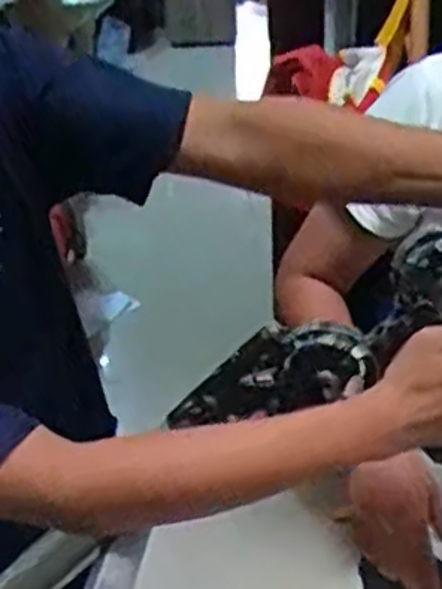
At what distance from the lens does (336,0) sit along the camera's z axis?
1835 millimetres

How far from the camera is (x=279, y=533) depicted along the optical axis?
124.8 cm

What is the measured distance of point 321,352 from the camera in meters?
0.69

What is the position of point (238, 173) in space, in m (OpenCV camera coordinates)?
(0.016, -0.103, 0.775)

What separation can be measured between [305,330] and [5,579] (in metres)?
0.40

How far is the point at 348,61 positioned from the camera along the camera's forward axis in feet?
4.65

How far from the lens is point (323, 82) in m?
1.41

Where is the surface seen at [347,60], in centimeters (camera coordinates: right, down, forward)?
(19.9, -36.6, 141.4)

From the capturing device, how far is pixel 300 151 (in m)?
0.75

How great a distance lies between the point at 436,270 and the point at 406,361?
0.07 meters

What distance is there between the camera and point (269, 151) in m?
0.76

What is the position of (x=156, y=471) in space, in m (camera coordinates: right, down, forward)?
(-0.046, 0.127, 0.644)

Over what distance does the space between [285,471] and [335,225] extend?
1.075 feet

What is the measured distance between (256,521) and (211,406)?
21.06 inches

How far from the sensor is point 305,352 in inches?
27.29

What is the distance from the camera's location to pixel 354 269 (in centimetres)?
97.2
